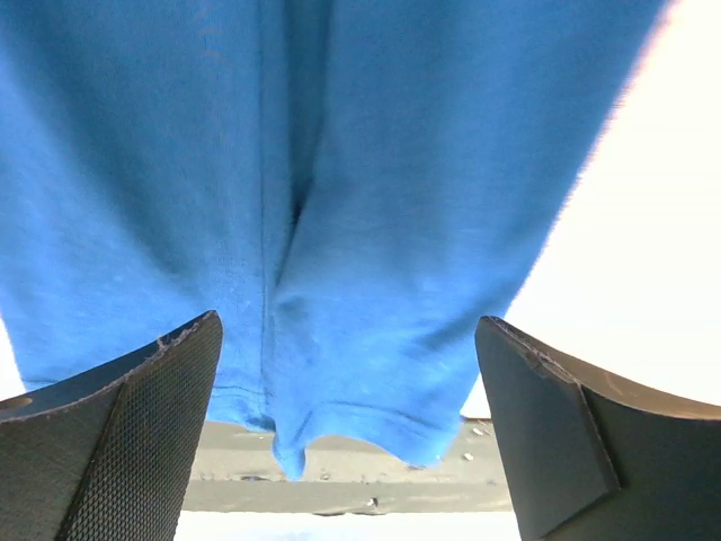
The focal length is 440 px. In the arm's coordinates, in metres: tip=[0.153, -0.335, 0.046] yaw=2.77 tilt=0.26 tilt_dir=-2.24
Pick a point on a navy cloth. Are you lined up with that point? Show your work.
Navy cloth: pixel (341, 175)
Going straight down, the gripper lands at: (345, 271)
Error right in the image: about -0.001 m
Error up in the image: about 0.040 m
Image right, in the arm's axes = (cos(yaw), sin(yaw)) = (cos(2.77), sin(2.77)) = (-0.932, 0.363)
Image up, in the arm's axes = (-sin(yaw), cos(yaw)) = (-0.363, -0.932)
Move = error right * image right + error up * image up = -0.001 * (-0.932, 0.363) + 0.040 * (-0.363, -0.932) = (-0.014, -0.038) m
Target = tip + move = (0.153, -0.335) + (-0.014, -0.038) = (0.139, -0.373) m
Distance to move = sqrt((-0.014)^2 + (-0.038)^2) = 0.040 m
Lined up (within 0.02 m)? 0.040 >= 0.02, so no
